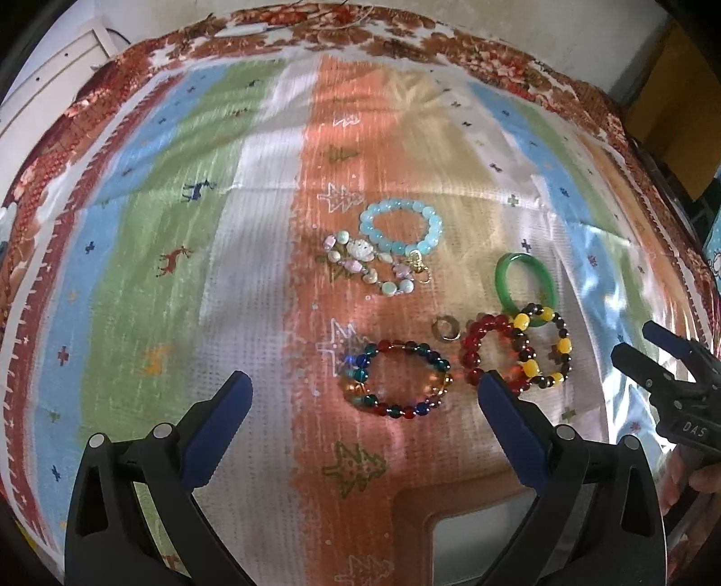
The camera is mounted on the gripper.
Q: How far does the camera sit from the spot at pixel 369,95? [mm]
A: Roughly 336 mm
Q: depth from camera for the spot at pixel 363,441
[mm]
A: Roughly 162 mm
Q: Taking 400 mm as the threshold, is the spot at pixel 370,381 beyond it from the camera? (Y/N)
A: N
Q: Measure the straight-line distance from the spot at pixel 363,441 to the spot at pixel 191,300. [mm]
A: Roughly 158 mm
